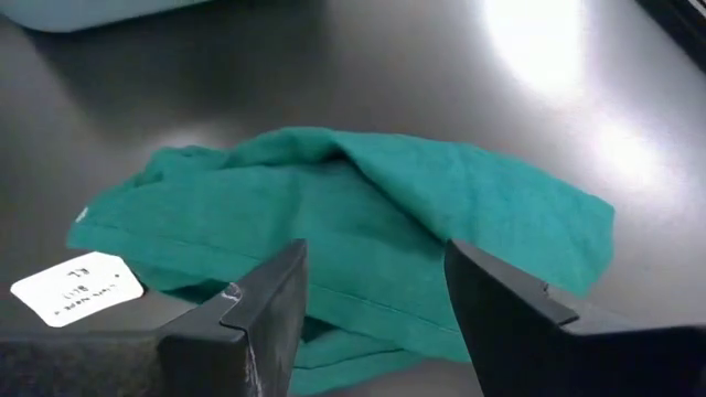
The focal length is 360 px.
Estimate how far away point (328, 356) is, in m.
0.16
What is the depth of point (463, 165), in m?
0.20
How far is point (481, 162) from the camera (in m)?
0.21
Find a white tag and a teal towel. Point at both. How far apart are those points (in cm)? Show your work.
White tag: at (89, 282), depth ≈ 19.8 cm
Teal towel: at (376, 194), depth ≈ 18.0 cm
Gap in the image plane ≈ 16.6 cm
Depth gap = 19.8 − 18.0 = 1.8 cm
Straight-line distance = √(gap in the image plane² + depth gap²) = √(16.6² + 1.8²) = 16.7 cm
